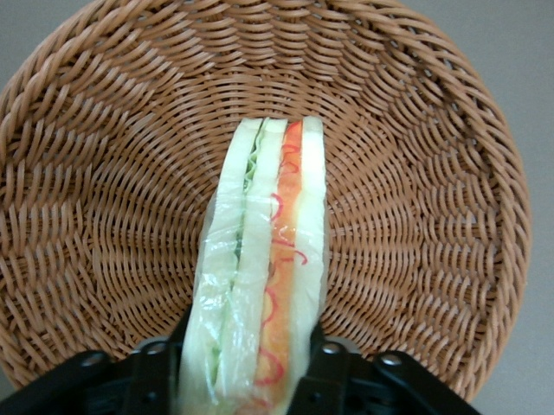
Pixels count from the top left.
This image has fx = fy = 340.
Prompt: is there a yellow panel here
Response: nope

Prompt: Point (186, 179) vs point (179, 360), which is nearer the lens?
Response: point (179, 360)

